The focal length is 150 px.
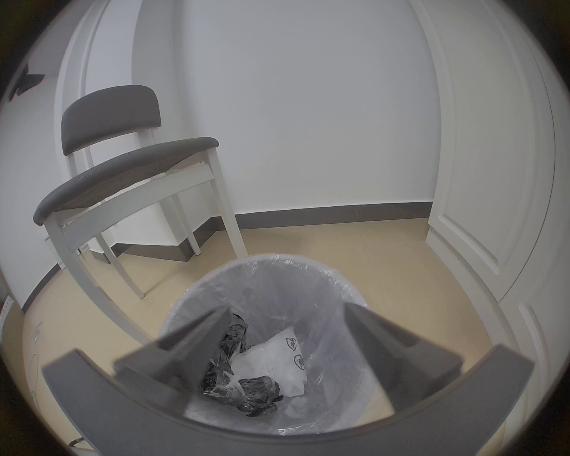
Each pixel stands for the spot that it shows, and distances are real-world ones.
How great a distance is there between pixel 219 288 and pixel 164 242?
64.4 centimetres

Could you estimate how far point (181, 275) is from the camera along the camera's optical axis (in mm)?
569

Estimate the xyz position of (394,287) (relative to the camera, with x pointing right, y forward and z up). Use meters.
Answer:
(0.324, 0.377, -0.175)

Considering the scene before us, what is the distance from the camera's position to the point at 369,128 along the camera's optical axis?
516 mm

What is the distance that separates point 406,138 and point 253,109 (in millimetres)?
678

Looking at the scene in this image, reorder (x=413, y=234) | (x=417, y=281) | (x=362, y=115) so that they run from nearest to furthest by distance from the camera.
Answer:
(x=417, y=281), (x=362, y=115), (x=413, y=234)

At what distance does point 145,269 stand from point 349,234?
1.05 metres

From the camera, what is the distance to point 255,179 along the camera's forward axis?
2.322ft

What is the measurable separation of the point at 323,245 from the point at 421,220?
573 mm

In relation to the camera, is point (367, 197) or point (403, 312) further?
point (367, 197)

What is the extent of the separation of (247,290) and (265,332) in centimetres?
8.4

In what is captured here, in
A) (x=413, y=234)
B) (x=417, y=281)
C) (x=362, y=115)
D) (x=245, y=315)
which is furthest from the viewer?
(x=413, y=234)

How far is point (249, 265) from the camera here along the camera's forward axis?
236mm

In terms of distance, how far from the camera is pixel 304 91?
485 millimetres

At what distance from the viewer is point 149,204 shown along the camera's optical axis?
0.698ft

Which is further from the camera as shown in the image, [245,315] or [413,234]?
[413,234]

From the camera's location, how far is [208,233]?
2.696ft

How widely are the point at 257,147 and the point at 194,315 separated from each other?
664 mm

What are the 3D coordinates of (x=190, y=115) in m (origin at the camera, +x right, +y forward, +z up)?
(-0.467, 0.576, 0.562)

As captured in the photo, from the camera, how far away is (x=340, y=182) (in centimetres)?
65.4

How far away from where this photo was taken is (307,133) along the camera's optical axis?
0.57 metres

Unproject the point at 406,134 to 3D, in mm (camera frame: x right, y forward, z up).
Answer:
(524, 487, 406)

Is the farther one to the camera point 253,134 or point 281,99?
point 253,134
